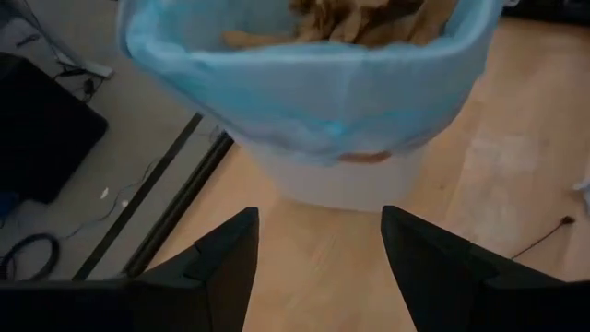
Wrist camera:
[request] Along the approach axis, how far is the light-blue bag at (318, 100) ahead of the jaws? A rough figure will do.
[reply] about 3in
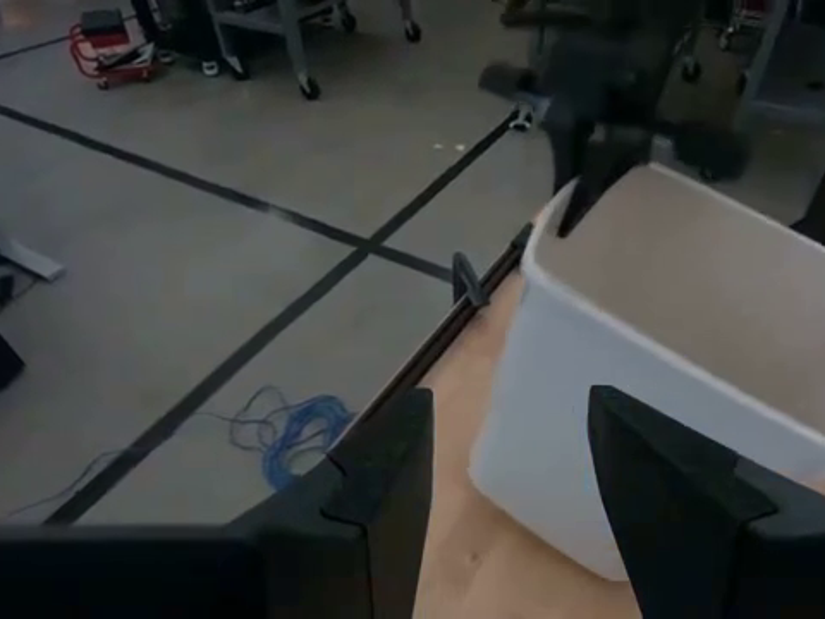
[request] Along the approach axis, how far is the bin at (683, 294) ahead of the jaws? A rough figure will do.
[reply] about 12in
